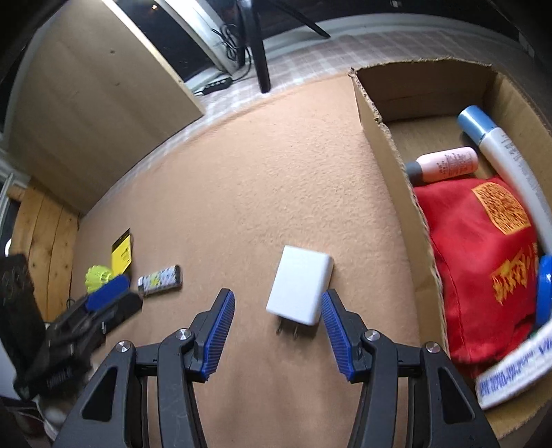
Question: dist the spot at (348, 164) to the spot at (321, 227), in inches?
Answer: Roughly 2.3 in

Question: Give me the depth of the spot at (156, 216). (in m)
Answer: Roughly 0.252 m

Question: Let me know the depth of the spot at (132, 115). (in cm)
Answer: Roughly 25.4 cm

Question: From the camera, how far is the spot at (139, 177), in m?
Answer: Roughly 0.317 m

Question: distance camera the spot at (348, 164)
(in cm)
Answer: Roughly 16.1 cm

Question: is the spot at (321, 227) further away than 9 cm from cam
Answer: Yep

